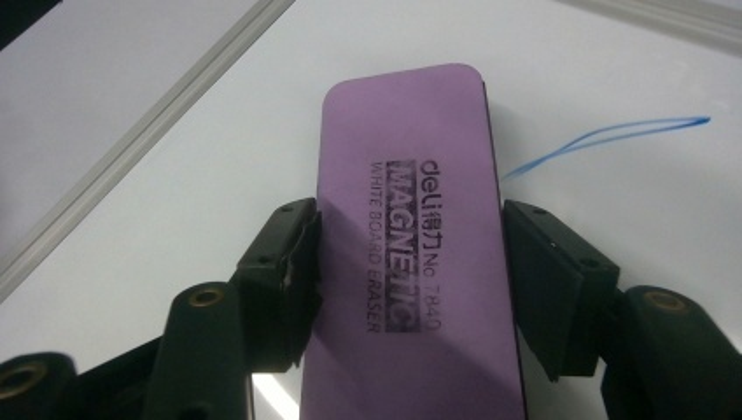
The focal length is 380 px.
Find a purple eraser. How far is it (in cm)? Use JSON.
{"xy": [410, 357], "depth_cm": 7.7}
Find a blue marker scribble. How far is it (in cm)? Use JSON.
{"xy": [653, 126], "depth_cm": 12.3}
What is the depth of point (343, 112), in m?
0.102
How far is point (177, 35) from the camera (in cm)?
21.7
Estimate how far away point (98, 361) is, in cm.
13.8
